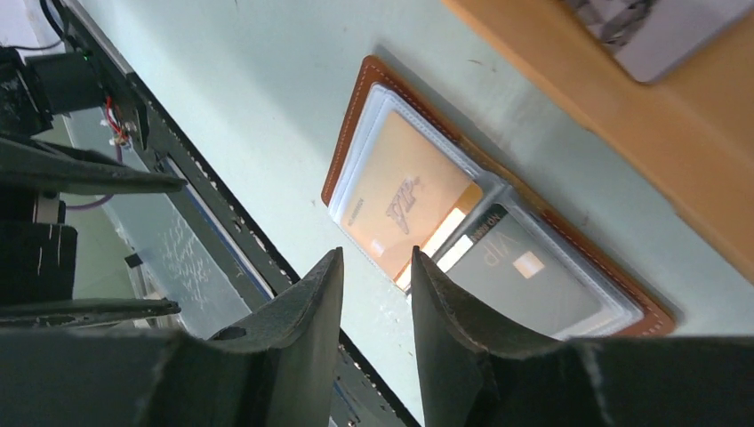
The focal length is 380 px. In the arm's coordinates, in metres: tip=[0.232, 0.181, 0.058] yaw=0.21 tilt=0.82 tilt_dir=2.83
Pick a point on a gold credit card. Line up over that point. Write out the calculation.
Gold credit card: at (414, 193)
Spot straight below the gripper: (433, 220)
Gap right in the image ~ -0.011 m
Gap up in the image ~ 0.010 m
Image right, in the arm's axes = (cos(yaw), sin(yaw)) = (cos(0.21), sin(0.21)) = (0.978, 0.208)
Image up, in the arm's axes = (-sin(yaw), cos(yaw)) = (-0.208, 0.978)
Move = gap right * image right + gap up * image up = -0.011 * (0.978, 0.208) + 0.010 * (-0.208, 0.978) = (-0.013, 0.007) m
Goal = tip + move = (0.232, 0.181) + (-0.013, 0.007) = (0.219, 0.188) m
Distance to move = sqrt((-0.013)**2 + 0.007**2) = 0.015 m
Lined up to begin with (within 0.02 m)? 0.015 < 0.02, so yes
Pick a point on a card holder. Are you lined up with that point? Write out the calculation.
Card holder: at (378, 77)
Spot straight below the gripper: (433, 220)
Gap right in the image ~ -0.036 m
Gap up in the image ~ 0.057 m
Image right, in the arm's axes = (cos(yaw), sin(yaw)) = (cos(0.21), sin(0.21)) = (0.978, 0.208)
Image up, in the arm's axes = (-sin(yaw), cos(yaw)) = (-0.208, 0.978)
Move = gap right * image right + gap up * image up = -0.036 * (0.978, 0.208) + 0.057 * (-0.208, 0.978) = (-0.047, 0.048) m
Goal = tip + move = (0.232, 0.181) + (-0.047, 0.048) = (0.185, 0.229) m
Distance to move = sqrt((-0.047)**2 + 0.048**2) = 0.067 m
Lined up (within 0.02 m)? 0.067 >= 0.02, so no
